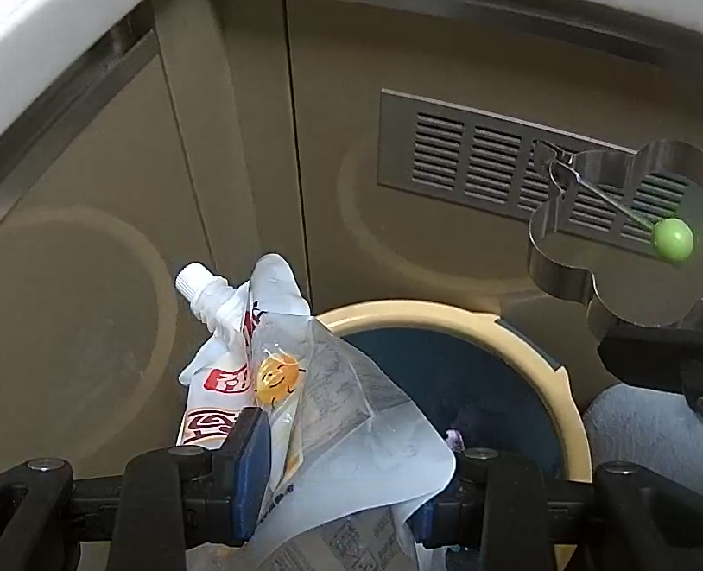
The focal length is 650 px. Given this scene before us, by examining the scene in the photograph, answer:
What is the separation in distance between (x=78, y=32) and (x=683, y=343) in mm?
260

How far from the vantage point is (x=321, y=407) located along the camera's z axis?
0.14m

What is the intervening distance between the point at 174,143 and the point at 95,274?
0.10 meters

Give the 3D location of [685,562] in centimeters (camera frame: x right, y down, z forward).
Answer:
(4.0, 3.3, 6.4)

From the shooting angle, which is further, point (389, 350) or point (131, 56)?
point (389, 350)

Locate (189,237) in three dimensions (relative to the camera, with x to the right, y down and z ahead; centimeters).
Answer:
(-11.2, -3.3, 43.3)

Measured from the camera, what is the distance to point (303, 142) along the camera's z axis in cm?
45.1

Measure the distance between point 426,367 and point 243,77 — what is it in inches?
11.37

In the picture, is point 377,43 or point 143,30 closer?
point 143,30

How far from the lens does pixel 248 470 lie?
0.11 meters

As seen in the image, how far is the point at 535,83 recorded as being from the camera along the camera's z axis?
0.35m

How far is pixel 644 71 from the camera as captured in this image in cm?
31.5

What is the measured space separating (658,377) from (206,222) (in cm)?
35.8

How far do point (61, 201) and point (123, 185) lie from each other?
0.05m

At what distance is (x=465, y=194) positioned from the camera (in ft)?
1.43

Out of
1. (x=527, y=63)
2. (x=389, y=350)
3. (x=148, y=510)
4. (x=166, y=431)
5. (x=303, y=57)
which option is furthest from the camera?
(x=389, y=350)

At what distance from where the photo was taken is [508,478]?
0.314 ft

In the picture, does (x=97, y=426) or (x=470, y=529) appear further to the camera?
(x=97, y=426)

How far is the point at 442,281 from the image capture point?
0.52 metres

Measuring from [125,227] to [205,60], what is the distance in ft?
0.40

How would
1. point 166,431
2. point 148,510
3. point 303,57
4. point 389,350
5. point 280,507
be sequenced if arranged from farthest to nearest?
point 389,350 → point 166,431 → point 303,57 → point 280,507 → point 148,510

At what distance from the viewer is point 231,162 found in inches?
18.35

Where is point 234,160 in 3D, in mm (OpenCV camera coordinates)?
(-87, -93, 469)
